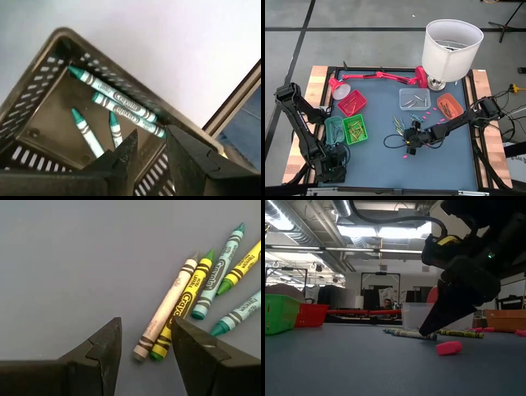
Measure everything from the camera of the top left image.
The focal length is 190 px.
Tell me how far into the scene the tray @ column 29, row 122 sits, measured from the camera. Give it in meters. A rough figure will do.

0.16 m.

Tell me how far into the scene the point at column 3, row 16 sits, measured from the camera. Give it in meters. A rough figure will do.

0.14 m.

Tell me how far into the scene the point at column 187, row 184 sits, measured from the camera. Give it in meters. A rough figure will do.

0.07 m.

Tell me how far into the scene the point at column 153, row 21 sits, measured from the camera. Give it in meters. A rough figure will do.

0.17 m.

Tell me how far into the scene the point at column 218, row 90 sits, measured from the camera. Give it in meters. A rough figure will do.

0.21 m.

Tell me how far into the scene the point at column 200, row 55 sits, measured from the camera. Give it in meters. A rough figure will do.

0.19 m.

